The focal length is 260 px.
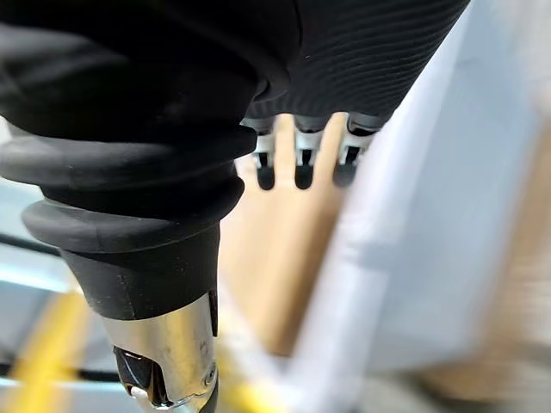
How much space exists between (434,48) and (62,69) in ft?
0.275

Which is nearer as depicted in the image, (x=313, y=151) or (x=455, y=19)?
(x=455, y=19)

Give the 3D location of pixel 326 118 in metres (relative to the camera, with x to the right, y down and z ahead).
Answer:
(0.024, -0.044, 0.115)

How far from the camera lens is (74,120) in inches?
1.73

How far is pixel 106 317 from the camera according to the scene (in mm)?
69

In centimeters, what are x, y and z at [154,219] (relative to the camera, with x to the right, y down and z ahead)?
(-2.5, 0.0, 5.4)

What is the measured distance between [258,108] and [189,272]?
6.0 centimetres

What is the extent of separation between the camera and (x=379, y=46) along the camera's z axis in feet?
0.210

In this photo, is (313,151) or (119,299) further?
(313,151)

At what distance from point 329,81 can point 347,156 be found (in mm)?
70

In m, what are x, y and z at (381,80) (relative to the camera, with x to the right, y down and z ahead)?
(0.032, -0.041, 0.077)

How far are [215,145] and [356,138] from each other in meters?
0.092

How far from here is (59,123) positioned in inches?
1.74

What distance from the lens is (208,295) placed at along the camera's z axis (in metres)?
0.079

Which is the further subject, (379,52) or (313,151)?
(313,151)

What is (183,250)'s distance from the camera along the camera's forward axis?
2.52 inches

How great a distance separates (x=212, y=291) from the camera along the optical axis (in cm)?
8.1

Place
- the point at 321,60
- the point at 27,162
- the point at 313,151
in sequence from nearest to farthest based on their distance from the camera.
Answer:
the point at 27,162 < the point at 321,60 < the point at 313,151

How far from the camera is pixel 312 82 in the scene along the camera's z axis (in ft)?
0.249

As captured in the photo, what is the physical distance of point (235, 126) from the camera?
6.1 cm

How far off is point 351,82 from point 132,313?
89mm

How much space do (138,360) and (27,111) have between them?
67 millimetres

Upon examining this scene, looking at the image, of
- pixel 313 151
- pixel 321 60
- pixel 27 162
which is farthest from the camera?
pixel 313 151
